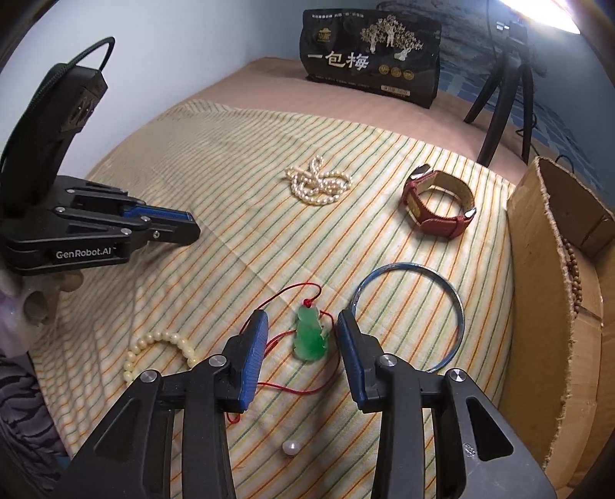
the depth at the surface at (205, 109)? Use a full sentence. In this image, the depth of the surface at (205, 109) is roughly 30 cm.
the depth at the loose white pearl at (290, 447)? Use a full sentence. In this image, the depth of the loose white pearl at (290, 447) is roughly 8 cm.
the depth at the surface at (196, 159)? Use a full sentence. In this image, the depth of the surface at (196, 159) is roughly 22 cm.
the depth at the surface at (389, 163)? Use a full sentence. In this image, the depth of the surface at (389, 163) is roughly 19 cm.
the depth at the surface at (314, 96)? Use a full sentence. In this image, the depth of the surface at (314, 96) is roughly 29 cm.
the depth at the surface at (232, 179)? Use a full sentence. In this image, the depth of the surface at (232, 179) is roughly 19 cm.
